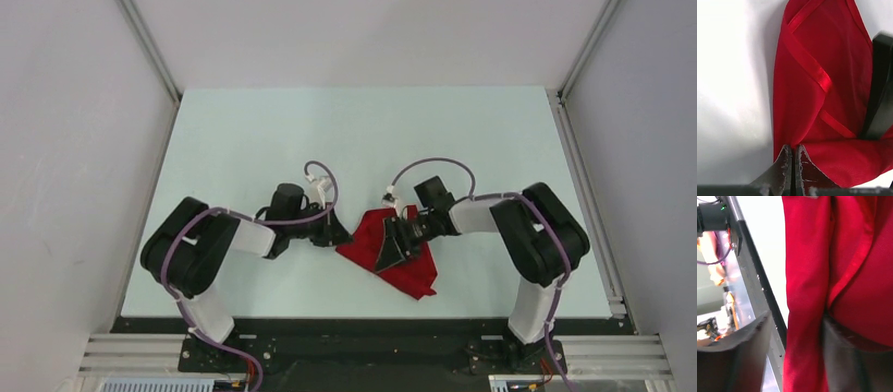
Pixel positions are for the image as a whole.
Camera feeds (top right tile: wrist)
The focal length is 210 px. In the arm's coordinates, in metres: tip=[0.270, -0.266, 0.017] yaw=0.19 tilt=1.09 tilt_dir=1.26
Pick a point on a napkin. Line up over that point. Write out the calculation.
Napkin: pixel (826, 118)
Going straight down, the gripper lands at: (783, 148)
Offset right in the image ≈ 0.046 m
Offset up in the image ≈ 0.024 m
Image right, in the arm's axes = (cos(yaw), sin(yaw)) = (cos(0.19), sin(0.19)) = (0.982, 0.189)
Image up, in the arm's axes = (-sin(yaw), cos(yaw)) = (-0.189, 0.982)
Move = offset right * image right + offset up * image up = 0.046 * (0.982, 0.189) + 0.024 * (-0.189, 0.982) = (0.041, 0.032) m
New position = tip + move = (0.270, -0.266) + (0.041, 0.032) = (0.311, -0.234) m
Distance to move = sqrt(0.041^2 + 0.032^2) = 0.052 m
Lined up already (within 0.02 m)? 0.052 >= 0.02, so no
